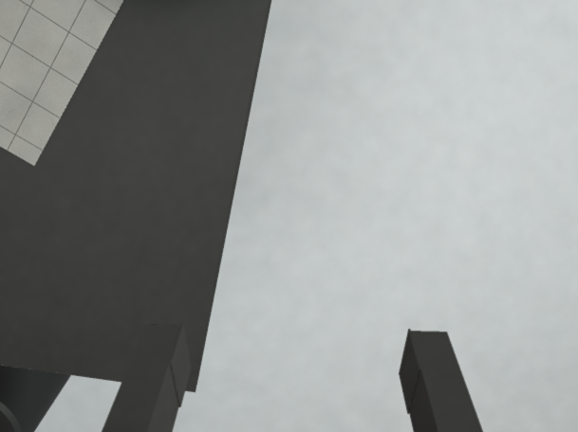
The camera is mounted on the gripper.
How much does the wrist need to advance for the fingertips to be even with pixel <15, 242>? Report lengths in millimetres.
about 161 millimetres
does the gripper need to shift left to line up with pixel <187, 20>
yes
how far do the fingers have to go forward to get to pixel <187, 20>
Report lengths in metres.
about 0.216 metres
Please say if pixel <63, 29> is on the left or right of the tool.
left
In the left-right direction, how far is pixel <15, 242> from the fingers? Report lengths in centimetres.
left: 21.3 centimetres
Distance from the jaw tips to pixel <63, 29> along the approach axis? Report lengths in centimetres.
about 20.6 centimetres
